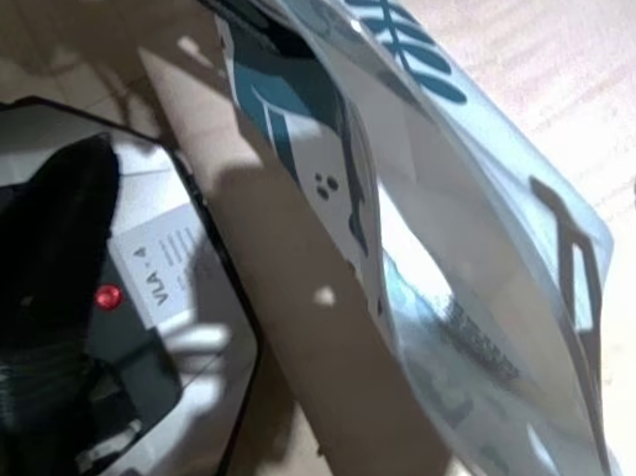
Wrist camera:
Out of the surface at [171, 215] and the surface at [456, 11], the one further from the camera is the surface at [171, 215].
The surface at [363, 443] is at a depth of 33.0 cm.
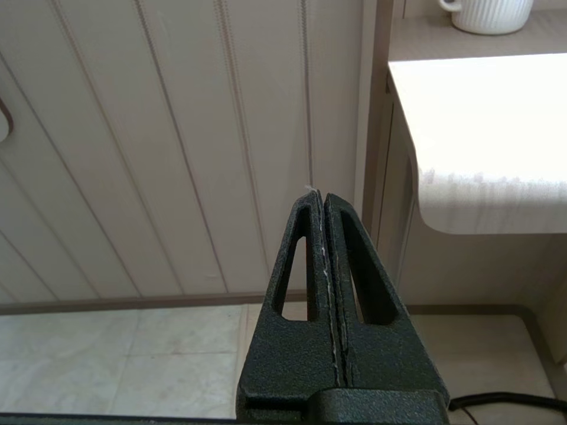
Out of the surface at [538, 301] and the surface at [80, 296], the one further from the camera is the surface at [80, 296].
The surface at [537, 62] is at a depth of 50.0 cm.
